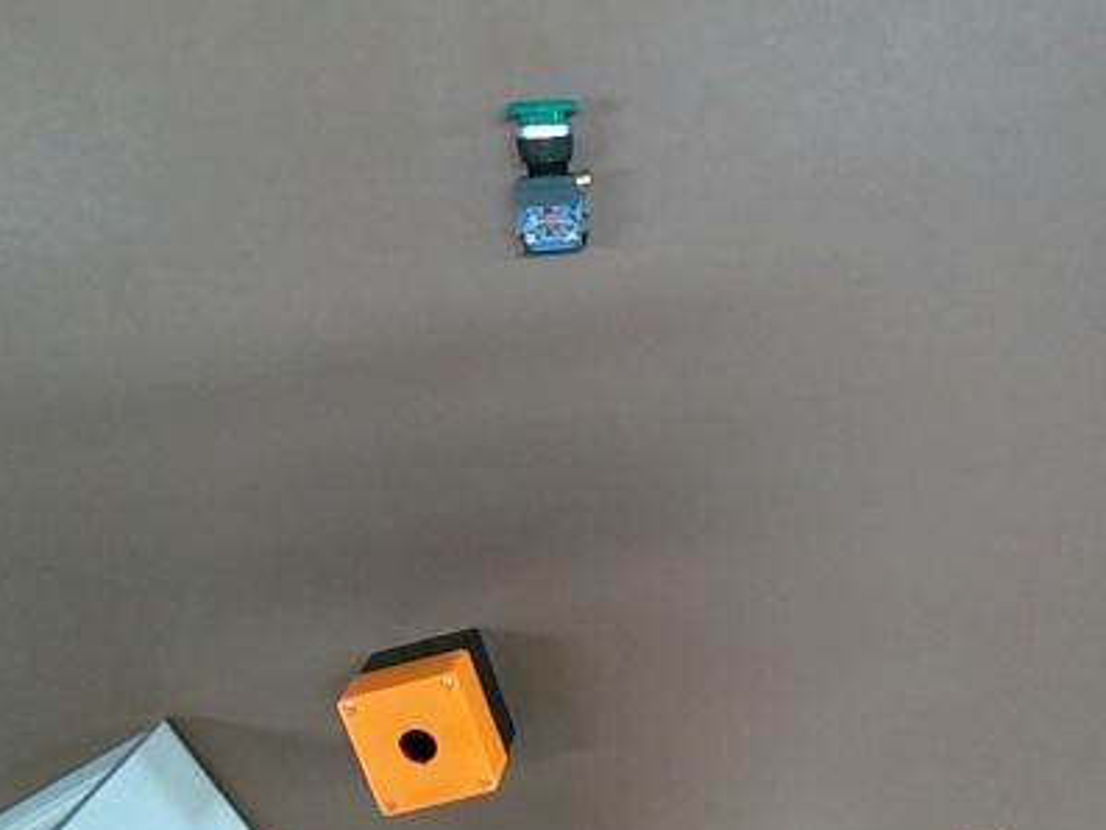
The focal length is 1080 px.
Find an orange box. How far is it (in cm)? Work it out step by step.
Position in the image: (422, 711)
Endpoints: (408, 647), (446, 801)
Apparent size = √((446 - 408)² + (801 - 647)²) = 159 px
True size ≈ 9.4 cm
Depth = focal length · true size / apparent size = 1080 · 9.4 / 159 = 63.8 cm
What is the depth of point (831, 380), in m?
0.62
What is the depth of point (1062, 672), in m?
0.67
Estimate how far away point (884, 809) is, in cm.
69.5
